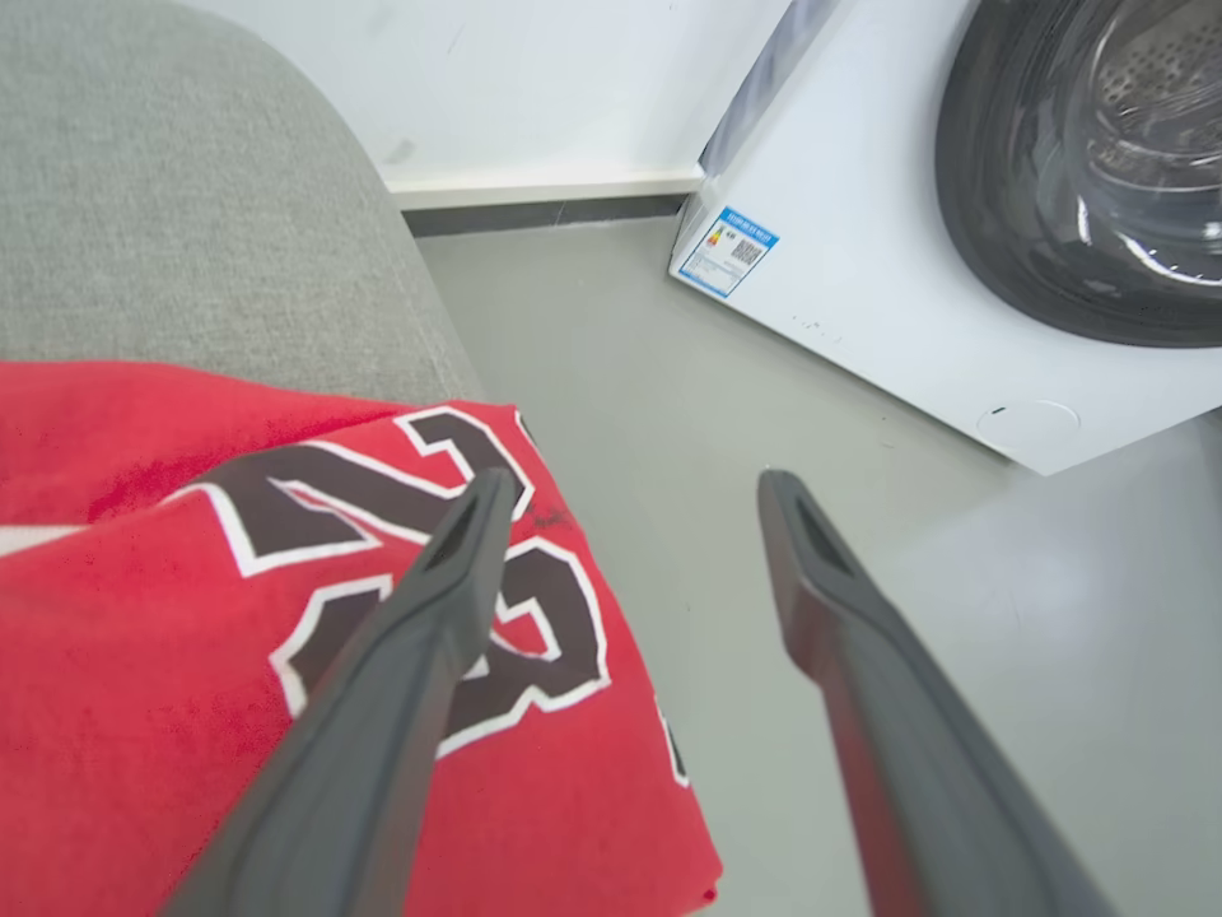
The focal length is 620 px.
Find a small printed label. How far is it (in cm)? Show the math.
Location: (738, 240)
Opposite edges: (703, 287), (752, 222)
Apparent size = √((752 − 703)² + (287 − 222)²) = 81 px
Physical size ≈ 9.0 cm
Distance from the camera = focal length × physical size ÷ apparent size = 620 × 9.0 ÷ 81 = 68.9 cm
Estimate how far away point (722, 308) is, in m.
0.72
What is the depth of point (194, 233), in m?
0.18
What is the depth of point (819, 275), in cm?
65.4
